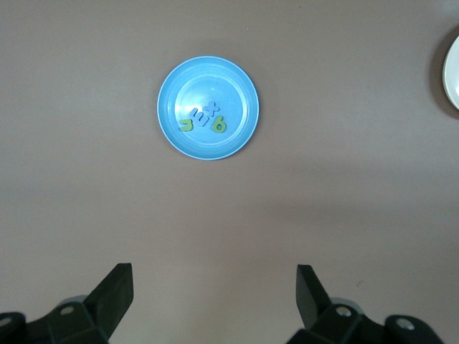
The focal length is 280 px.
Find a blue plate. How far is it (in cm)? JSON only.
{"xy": [208, 98], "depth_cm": 55.8}
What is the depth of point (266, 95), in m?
0.564
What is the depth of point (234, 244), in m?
0.613
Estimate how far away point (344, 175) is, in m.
0.590
